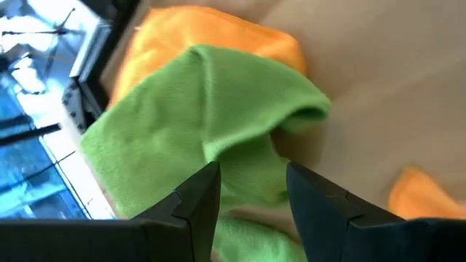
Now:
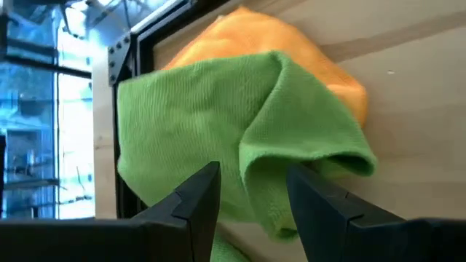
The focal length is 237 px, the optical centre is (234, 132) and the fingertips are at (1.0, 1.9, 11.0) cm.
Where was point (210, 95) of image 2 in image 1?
[157, 114]
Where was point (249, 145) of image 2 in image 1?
[210, 142]
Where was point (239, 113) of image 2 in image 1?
[189, 118]
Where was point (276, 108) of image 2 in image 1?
[218, 98]
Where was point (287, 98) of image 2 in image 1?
[223, 84]
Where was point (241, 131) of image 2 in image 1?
[198, 133]
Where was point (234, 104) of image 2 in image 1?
[181, 112]
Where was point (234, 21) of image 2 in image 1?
[151, 27]
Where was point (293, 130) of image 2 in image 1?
[242, 110]
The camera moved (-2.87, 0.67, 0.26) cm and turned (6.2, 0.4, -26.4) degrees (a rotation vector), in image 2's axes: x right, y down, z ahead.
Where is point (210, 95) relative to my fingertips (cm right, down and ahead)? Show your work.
In image 1: (157, 114)
Lens distortion: small
Corrected for the turn = (157, 114) rotated by (-6.2, -0.4, 26.4) degrees = (166, 106)
Disparity in x = 166 - 210 = -44 px
Pixels from centre = 166 - 234 = -68 px
Depth = (focal length × move right - pixels from centre × move ahead) / disparity = (237 × (-2.87) - (-68) × 0.26) / (-44) = (-680.19 - (-17.68)) / (-44) = -662.51 / (-44) = 15.1 cm
Right of the camera = (x - centre x) × depth / focal length = (210 - 234) × 15.1 / 237 = -1.5 cm
Down from the camera = (y - centre y) × depth / focal length = (95 - 132) × 15.1 / 237 = -2.4 cm
Offset = (right, down, depth) - fingertips = (-1.5, -2.4, 15.1) - (1.0, 1.9, 11.0) = (-2.5, -4.3, 4.1) cm
Between the fingers? no
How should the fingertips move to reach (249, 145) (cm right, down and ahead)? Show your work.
In image 1: (210, 142)
Lens distortion: small
Corrected for the turn = (210, 142) rotated by (-6.2, -0.4, 26.4) degrees = (200, 155)
Disparity in x = 200 - 249 = -49 px
Pixels from centre = 200 - 234 = -34 px
Depth = (focal length × move right - pixels from centre × move ahead) / disparity = (237 × (-2.87) - (-34) × 0.26) / (-49) = (-680.19 - (-8.84)) / (-49) = -671.35 / (-49) = 13.7 cm
Right of the camera = (x - centre x) × depth / focal length = (249 - 234) × 13.7 / 237 = 0.9 cm
Down from the camera = (y - centre y) × depth / focal length = (145 - 132) × 13.7 / 237 = 0.8 cm
Offset = (right, down, depth) - fingertips = (0.9, 0.8, 13.7) - (1.0, 1.9, 11.0) = (-0.1, -1.1, 2.7) cm
Between the fingers? no
